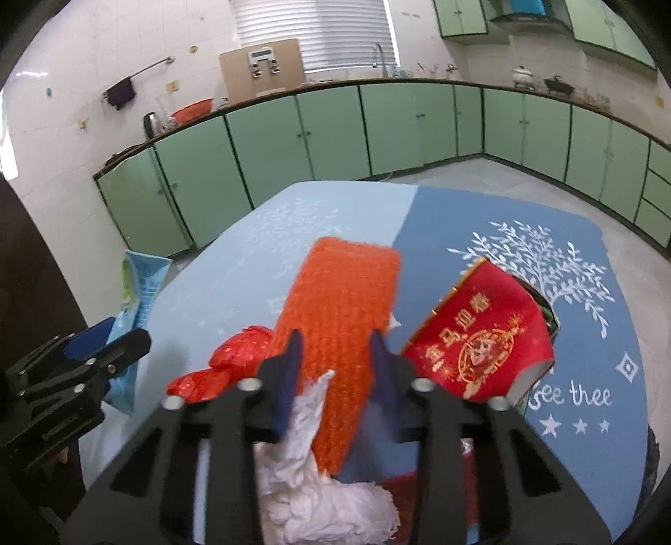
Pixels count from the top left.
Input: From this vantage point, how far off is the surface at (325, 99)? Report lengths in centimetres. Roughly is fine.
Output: 131cm
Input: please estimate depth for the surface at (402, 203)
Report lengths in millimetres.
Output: 361mm
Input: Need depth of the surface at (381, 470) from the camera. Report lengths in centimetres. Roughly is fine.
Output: 12cm
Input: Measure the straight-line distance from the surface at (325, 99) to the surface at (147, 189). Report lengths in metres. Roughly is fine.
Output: 1.17m
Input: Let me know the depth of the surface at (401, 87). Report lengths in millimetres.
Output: 1413mm
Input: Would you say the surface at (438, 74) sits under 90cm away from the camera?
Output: no
